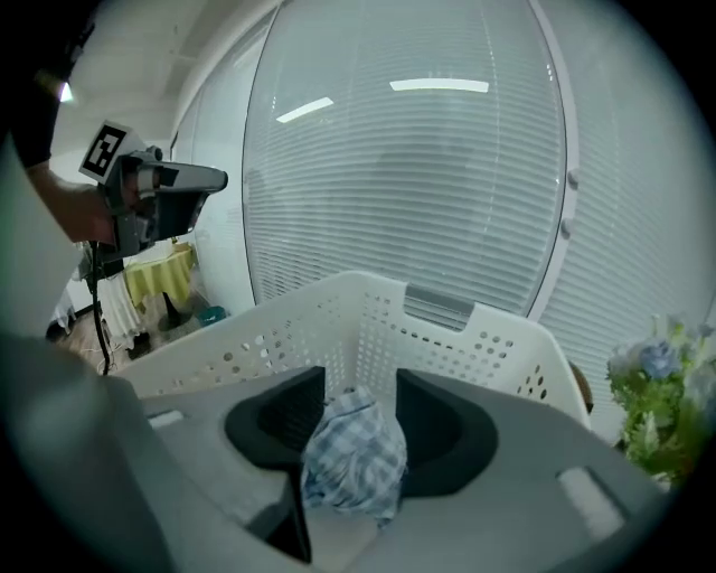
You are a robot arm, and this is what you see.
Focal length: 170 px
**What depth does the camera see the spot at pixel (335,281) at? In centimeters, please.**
23.2 cm

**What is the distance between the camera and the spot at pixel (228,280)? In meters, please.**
0.950 m

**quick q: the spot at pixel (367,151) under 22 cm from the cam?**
no

